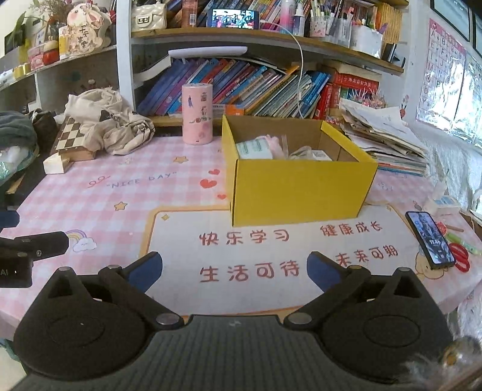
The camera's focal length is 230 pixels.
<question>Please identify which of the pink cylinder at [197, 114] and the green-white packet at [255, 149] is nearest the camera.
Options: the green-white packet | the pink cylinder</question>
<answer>the green-white packet</answer>
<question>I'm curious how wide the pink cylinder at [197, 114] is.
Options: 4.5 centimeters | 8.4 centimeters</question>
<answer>8.4 centimeters</answer>
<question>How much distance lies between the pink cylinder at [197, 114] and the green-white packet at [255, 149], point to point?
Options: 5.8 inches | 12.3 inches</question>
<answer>12.3 inches</answer>
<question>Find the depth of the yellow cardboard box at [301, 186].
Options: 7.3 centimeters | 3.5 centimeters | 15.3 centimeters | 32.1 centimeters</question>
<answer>32.1 centimeters</answer>
